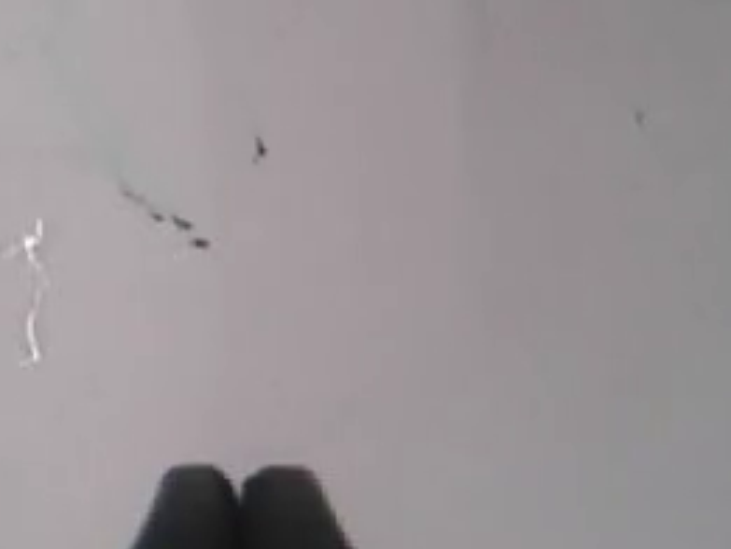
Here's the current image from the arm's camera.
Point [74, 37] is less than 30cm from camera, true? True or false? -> True.
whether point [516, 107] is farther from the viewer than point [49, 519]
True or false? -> False.
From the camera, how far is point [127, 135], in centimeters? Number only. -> 18.5
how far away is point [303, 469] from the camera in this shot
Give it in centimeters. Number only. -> 20.2
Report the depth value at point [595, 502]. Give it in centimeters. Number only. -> 20.1
